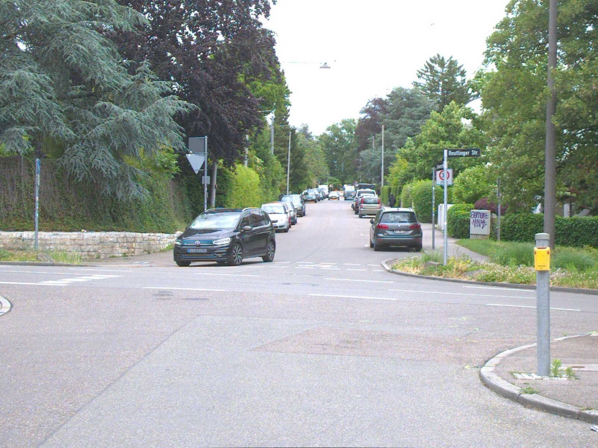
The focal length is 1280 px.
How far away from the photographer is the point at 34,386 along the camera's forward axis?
10.5m

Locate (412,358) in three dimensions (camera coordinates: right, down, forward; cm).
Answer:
(111, 131, 1258)

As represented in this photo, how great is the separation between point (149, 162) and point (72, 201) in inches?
345

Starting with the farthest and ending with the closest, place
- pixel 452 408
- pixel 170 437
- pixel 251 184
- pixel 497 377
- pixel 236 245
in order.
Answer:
1. pixel 251 184
2. pixel 236 245
3. pixel 497 377
4. pixel 452 408
5. pixel 170 437

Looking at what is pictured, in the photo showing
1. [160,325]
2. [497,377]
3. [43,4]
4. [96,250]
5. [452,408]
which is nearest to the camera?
[452,408]

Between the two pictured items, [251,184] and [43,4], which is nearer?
[43,4]

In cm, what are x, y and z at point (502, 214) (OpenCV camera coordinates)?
(829, -39, 5224)

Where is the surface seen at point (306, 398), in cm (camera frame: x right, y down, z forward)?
(6, 134, 986)

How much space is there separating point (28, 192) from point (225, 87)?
18582 millimetres

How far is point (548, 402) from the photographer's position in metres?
9.45

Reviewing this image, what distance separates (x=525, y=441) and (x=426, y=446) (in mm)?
708

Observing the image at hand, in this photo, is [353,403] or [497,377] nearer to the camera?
[353,403]

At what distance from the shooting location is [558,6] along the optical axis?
4138 cm

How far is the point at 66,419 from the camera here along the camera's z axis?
8.90m

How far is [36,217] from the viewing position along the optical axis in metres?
39.9

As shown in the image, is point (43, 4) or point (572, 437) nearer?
point (572, 437)

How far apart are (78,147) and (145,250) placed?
4.22 metres

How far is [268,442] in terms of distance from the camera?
8101mm

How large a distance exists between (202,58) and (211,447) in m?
48.4

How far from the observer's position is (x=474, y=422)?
29.3 feet

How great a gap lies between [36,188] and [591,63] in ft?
60.2

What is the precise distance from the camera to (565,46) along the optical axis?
39717 millimetres

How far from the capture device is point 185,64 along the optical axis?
183 feet
